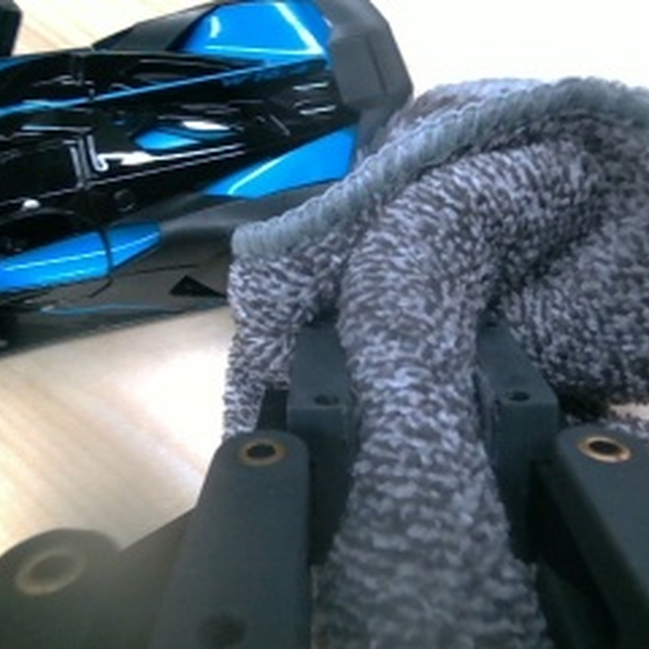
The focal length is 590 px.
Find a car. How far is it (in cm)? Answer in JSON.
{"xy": [123, 144], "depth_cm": 11.2}
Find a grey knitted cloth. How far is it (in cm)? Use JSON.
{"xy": [577, 209], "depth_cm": 8.1}
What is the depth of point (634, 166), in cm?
7.6
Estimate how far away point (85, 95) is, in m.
0.115
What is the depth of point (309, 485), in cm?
6.2
